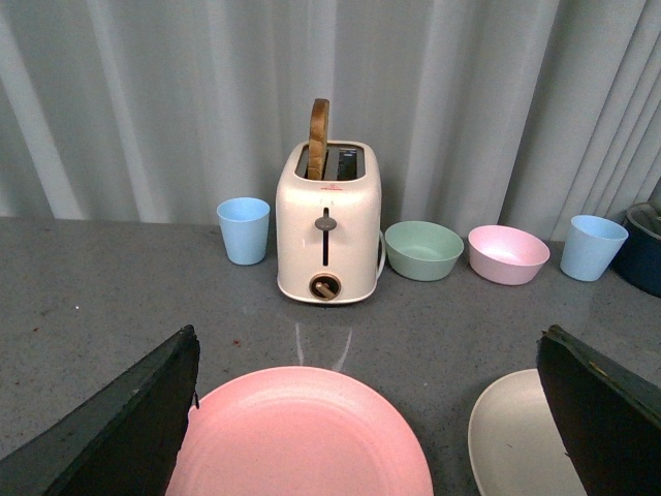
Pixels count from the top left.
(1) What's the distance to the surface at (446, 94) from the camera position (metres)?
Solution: 0.617 metres
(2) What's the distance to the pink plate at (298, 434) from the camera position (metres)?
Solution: 0.400 metres
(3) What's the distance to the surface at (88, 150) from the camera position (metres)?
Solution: 0.707 metres
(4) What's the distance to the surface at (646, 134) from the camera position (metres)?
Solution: 0.626 metres
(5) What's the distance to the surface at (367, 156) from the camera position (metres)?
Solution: 0.573 metres
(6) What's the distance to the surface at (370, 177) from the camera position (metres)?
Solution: 0.510 metres
